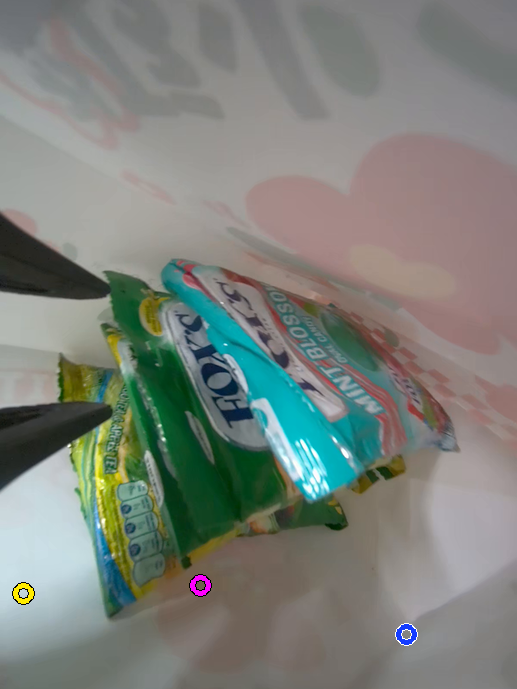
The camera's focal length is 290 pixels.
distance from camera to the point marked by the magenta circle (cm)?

Roughly 15.5 cm.

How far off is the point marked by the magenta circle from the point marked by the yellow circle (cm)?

~8.1 cm

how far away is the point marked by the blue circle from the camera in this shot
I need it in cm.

Estimated at 15.4 cm.

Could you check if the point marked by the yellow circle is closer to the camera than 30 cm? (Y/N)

Y.

